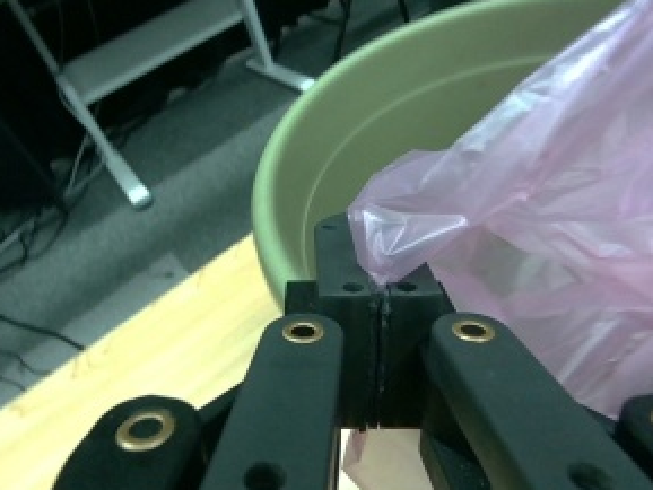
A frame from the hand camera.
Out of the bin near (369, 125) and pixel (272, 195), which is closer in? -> It looks like pixel (272, 195) is nearer.
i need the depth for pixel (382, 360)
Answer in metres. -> That's 0.087m.
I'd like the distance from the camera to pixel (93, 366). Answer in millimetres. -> Around 384mm.
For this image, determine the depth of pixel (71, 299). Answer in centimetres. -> Approximately 140.2cm.
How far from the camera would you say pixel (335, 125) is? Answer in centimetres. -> I'd estimate 21.9cm.
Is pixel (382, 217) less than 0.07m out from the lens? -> no
